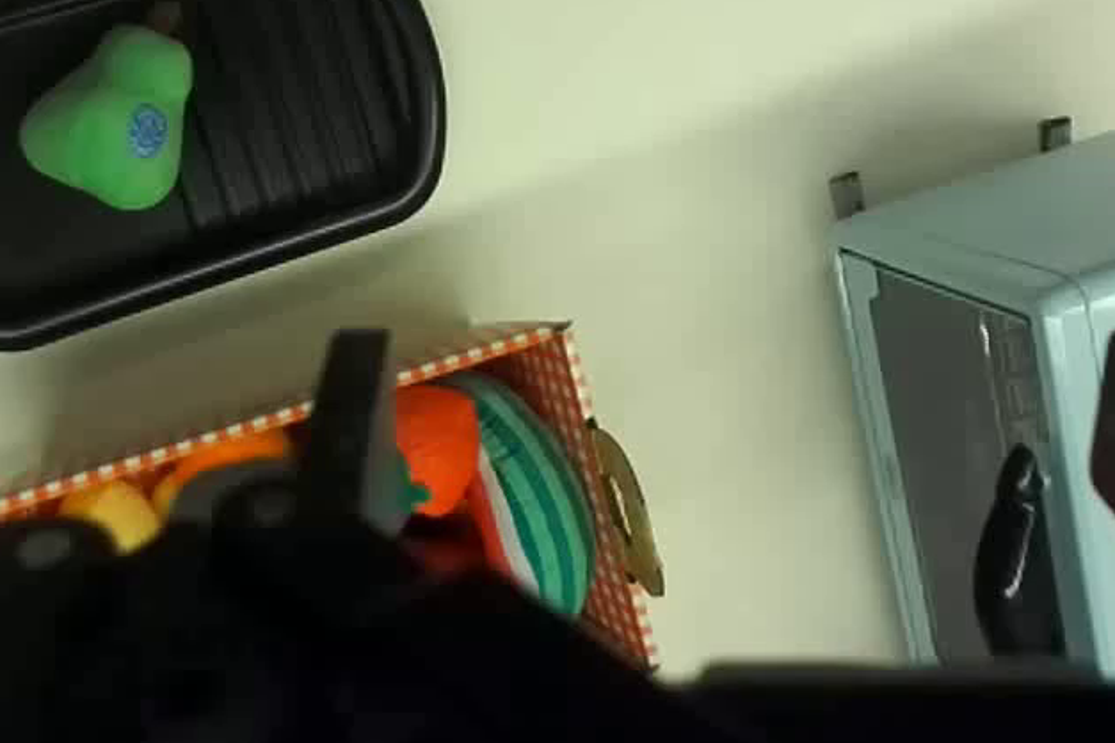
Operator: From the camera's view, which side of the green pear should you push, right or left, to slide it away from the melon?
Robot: Right
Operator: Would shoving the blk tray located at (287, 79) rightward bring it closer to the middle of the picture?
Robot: Yes
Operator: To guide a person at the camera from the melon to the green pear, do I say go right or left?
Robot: Left
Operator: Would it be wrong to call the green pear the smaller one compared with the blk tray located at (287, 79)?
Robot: No
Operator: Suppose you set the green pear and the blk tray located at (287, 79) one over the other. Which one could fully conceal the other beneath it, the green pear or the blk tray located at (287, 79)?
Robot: The blk tray
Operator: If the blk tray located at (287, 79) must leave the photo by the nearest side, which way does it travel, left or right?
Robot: Left
